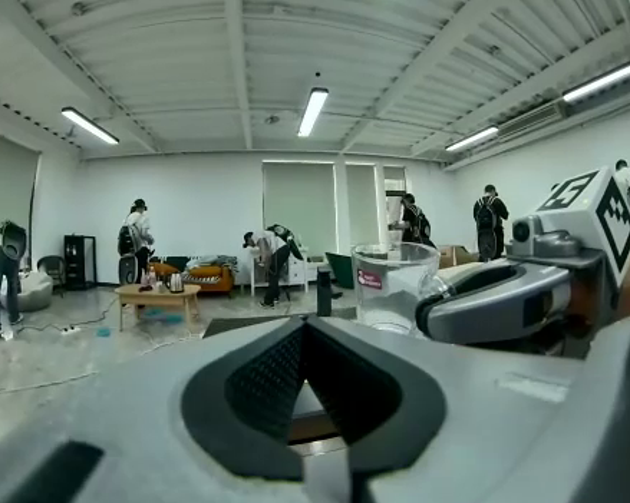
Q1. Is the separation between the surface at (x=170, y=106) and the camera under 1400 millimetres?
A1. No.

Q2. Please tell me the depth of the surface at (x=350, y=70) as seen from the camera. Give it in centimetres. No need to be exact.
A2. 197 centimetres.

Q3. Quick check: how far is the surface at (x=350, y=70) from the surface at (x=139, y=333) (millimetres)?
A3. 3877 millimetres.

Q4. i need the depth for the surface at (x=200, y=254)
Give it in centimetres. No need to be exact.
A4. 389 centimetres.

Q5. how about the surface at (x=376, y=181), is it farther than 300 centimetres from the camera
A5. Yes.

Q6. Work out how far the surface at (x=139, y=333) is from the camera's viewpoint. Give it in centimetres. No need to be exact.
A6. 198 centimetres.

